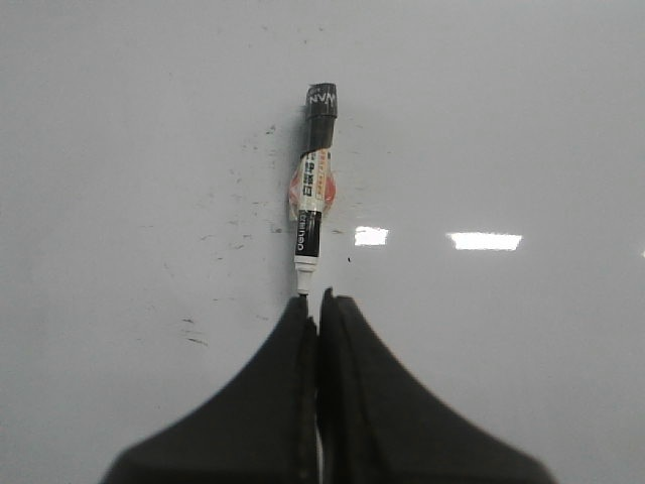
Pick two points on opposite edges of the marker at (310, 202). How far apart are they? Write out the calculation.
Physical size ≈ 12.6 cm
Opposite edges: (297, 282), (330, 84)
Size in the image = √((330 − 297)² + (282 − 84)²) = 201 px
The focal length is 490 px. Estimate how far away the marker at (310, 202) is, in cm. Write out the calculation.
Distance from the camera = focal length × physical size ÷ size in the image = 490 × 12.6 ÷ 201 = 30.7 cm
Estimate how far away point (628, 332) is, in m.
0.321
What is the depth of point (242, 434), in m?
0.060
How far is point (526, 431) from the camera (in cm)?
31.6
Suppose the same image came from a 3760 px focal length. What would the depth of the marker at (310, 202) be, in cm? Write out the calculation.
Distance from the camera = focal length × physical size ÷ size in the image = 3760 × 12.6 ÷ 201 = 235.7 cm
